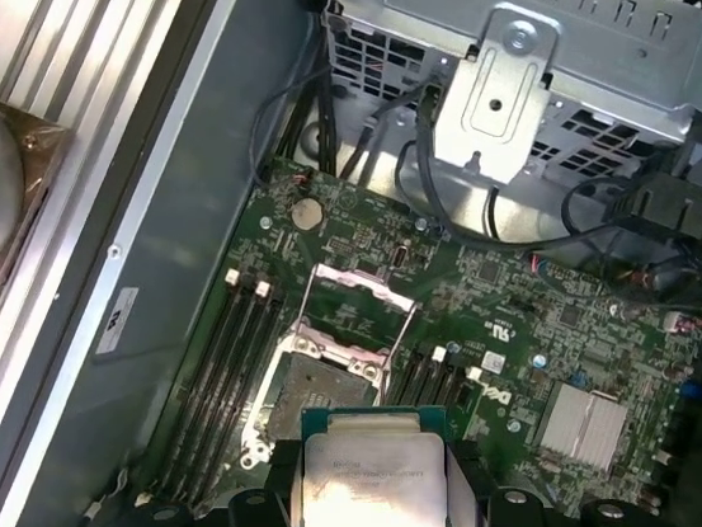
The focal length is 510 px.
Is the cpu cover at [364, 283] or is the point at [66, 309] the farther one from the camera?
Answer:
the cpu cover at [364, 283]
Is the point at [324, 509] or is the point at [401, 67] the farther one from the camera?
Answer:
the point at [401, 67]
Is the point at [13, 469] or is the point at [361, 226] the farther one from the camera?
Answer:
the point at [361, 226]
